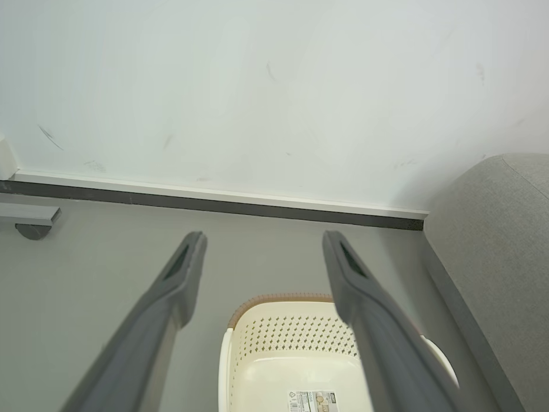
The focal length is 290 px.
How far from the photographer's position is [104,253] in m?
0.619

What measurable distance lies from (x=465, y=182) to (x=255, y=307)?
1.660 feet

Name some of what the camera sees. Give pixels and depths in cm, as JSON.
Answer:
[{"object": "paper label", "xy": [313, 402], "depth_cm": 46.8}]

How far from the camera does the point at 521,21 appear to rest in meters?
0.553

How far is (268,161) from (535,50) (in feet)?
1.935

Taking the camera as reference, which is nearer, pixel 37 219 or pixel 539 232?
pixel 539 232

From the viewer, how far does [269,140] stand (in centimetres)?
67.4

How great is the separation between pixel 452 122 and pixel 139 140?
720 mm

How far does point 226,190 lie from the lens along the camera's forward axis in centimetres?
75.6

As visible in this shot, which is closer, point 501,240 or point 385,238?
point 501,240

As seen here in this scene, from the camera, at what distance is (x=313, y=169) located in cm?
73.4

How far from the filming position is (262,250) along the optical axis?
718 millimetres

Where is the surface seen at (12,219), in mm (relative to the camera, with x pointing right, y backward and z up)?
(-554, -557, -28)

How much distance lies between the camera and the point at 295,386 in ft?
1.585

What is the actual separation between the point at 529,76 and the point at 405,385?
2.700ft

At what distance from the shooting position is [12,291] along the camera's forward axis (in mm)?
510

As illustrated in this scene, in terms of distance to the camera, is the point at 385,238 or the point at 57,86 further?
the point at 385,238

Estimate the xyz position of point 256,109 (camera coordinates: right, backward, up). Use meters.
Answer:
(-0.039, -0.625, 0.209)
